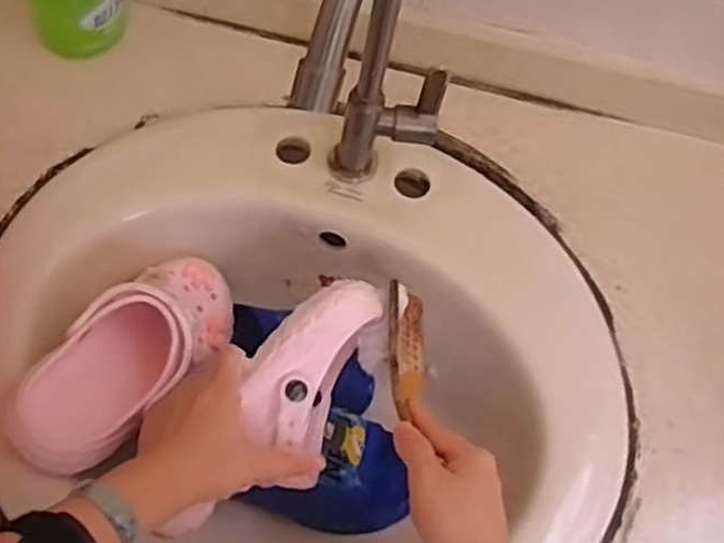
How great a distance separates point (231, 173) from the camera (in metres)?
0.64

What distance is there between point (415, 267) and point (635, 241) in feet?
0.57

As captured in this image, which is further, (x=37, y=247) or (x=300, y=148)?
(x=300, y=148)

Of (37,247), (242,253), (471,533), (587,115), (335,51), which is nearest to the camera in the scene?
(335,51)

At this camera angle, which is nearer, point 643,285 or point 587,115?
point 643,285

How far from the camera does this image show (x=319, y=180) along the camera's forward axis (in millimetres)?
654

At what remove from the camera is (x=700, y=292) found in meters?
0.65

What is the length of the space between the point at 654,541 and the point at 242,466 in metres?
0.29

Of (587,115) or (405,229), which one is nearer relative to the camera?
(405,229)

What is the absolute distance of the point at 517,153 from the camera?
702 millimetres

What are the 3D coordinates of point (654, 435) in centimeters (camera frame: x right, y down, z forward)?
(20.6, 12.0, 60.7)

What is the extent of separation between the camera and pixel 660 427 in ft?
2.00

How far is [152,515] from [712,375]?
421mm

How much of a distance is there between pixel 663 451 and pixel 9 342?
49.5 centimetres

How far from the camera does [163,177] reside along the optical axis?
0.63 metres

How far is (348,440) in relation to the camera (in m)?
0.62

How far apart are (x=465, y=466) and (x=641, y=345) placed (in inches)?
8.72

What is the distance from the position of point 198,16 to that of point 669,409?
0.53 meters

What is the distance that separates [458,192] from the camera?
0.66 metres

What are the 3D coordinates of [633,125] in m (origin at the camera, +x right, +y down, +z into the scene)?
(0.228, -0.126, 0.730)

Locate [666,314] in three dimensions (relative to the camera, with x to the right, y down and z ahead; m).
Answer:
(0.226, 0.034, 0.642)

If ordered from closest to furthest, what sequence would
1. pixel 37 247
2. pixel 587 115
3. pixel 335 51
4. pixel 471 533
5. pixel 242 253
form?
pixel 335 51 < pixel 471 533 < pixel 37 247 < pixel 242 253 < pixel 587 115

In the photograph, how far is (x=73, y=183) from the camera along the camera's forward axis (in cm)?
62.6
